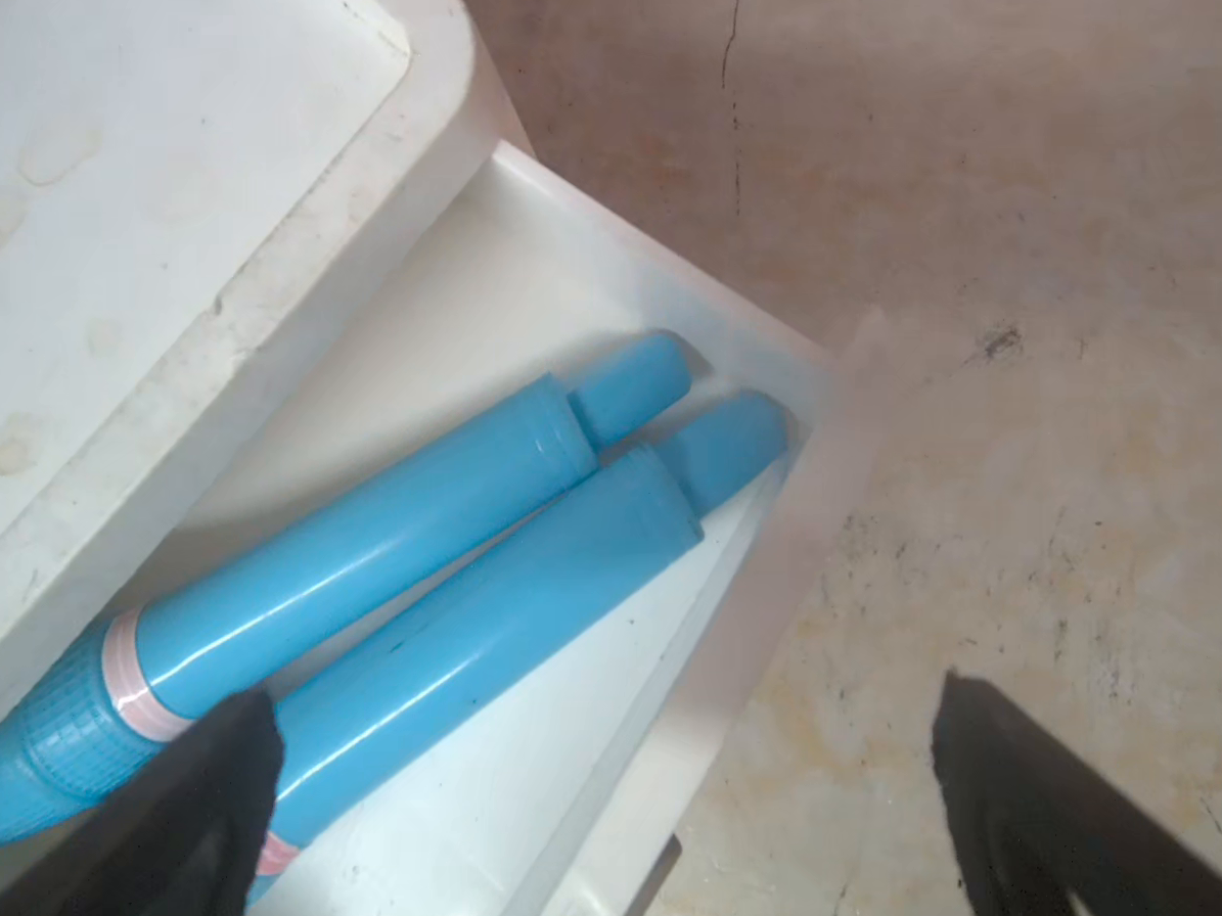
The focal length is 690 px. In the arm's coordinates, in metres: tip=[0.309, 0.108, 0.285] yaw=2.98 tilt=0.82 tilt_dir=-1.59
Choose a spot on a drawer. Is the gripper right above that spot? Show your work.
Drawer: pixel (728, 602)
Spot straight below the gripper: (643, 703)
Gap right in the image ~ 0.019 m
Gap up in the image ~ 0.019 m
Image right, in the arm's axes = (cos(yaw), sin(yaw)) = (cos(2.98), sin(2.98)) = (-0.987, 0.161)
Image up, in the arm's axes = (-sin(yaw), cos(yaw)) = (-0.161, -0.987)
Move = gap right * image right + gap up * image up = 0.019 * (-0.987, 0.161) + 0.019 * (-0.161, -0.987) = (-0.022, -0.016) m
New position = tip + move = (0.309, 0.108) + (-0.022, -0.016) = (0.287, 0.092) m
Distance to move = sqrt((-0.022)**2 + (-0.016)**2) = 0.027 m
Lined up (within 0.02 m)? 0.027 >= 0.02, so no
